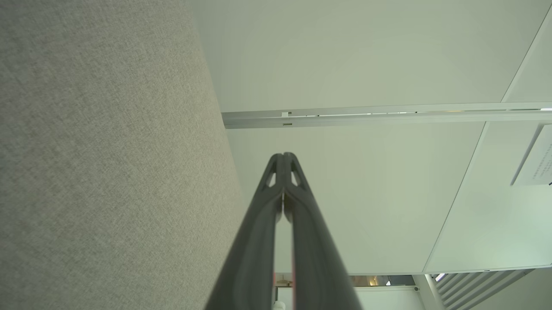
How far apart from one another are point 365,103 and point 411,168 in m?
0.329

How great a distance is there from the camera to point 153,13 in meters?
0.215

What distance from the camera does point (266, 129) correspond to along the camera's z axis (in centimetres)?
75.0

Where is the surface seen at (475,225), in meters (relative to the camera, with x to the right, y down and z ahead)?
(0.893, 0.353, 0.910)

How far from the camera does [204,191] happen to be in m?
0.322

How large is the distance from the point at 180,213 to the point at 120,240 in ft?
0.277

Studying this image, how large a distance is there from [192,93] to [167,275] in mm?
228

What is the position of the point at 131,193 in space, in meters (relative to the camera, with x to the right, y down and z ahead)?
(-0.126, 0.041, 0.181)

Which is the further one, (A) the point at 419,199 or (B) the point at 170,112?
(A) the point at 419,199

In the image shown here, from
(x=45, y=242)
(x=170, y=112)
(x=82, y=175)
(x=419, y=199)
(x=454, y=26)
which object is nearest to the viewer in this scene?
(x=45, y=242)

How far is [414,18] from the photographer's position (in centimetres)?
55.3

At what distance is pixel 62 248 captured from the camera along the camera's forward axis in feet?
0.413

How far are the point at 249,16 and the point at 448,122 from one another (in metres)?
0.716

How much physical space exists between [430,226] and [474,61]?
2.325 feet

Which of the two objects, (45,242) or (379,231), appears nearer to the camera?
(45,242)

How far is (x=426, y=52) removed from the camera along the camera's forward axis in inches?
23.14

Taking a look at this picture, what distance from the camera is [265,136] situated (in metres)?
0.764

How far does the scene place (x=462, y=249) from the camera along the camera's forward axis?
98.3 centimetres

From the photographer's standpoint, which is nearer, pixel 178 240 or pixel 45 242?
pixel 45 242

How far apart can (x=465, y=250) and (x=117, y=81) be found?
1.443 meters

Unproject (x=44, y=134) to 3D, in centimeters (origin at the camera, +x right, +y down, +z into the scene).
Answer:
(-13.6, -0.8, 11.7)

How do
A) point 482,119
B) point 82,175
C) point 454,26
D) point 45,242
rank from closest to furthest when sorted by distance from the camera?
point 45,242 < point 82,175 < point 454,26 < point 482,119

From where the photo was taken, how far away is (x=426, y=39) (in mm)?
571
